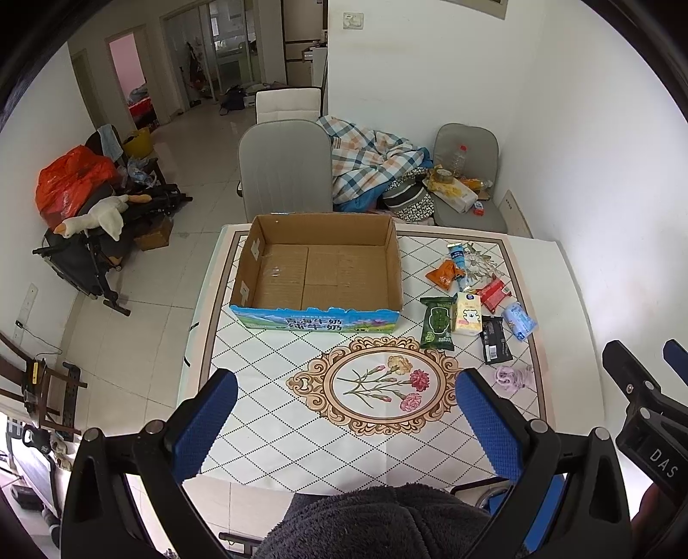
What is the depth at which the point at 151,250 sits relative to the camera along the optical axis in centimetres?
154.9

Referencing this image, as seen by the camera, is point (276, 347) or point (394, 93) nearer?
point (276, 347)

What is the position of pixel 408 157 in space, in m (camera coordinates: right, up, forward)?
(0.287, 0.617, 1.073)

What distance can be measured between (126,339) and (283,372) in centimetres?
143.9

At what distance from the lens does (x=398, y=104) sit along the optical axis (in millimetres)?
1022

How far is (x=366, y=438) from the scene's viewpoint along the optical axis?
450 mm

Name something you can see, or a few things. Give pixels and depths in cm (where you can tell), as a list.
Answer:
- black pack (495, 339): 53.8 cm
- lilac cloth (510, 379): 46.2 cm
- empty cardboard box (318, 267): 63.1 cm
- table (266, 386): 49.5 cm
- dark fleece garment (378, 520)
- green pack (437, 323): 54.1 cm

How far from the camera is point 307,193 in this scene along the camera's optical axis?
1.02 m

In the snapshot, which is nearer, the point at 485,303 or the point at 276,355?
the point at 276,355

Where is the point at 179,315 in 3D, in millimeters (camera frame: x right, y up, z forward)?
(-975, -135, 1316)

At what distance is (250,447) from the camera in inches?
16.89

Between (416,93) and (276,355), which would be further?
(416,93)

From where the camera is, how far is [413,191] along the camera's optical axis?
3.803ft

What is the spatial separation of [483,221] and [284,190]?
0.94 metres

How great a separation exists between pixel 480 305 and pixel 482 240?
0.23 meters

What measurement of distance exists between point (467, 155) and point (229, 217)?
1582 mm

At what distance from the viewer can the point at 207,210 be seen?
1.75m

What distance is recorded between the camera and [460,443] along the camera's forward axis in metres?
0.44
